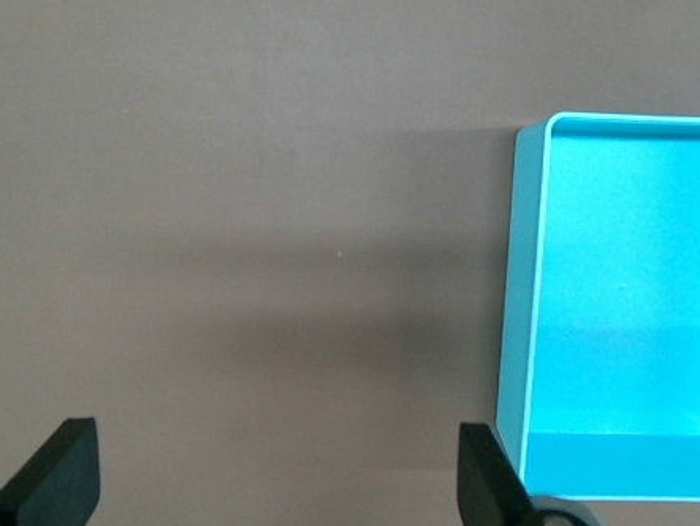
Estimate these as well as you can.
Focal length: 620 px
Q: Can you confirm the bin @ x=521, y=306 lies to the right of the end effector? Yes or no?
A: yes
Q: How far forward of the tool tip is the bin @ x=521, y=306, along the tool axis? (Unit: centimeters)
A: 35.7 cm.
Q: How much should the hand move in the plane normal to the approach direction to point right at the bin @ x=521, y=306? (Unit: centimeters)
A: Right 18.3 cm, then down 6.1 cm.
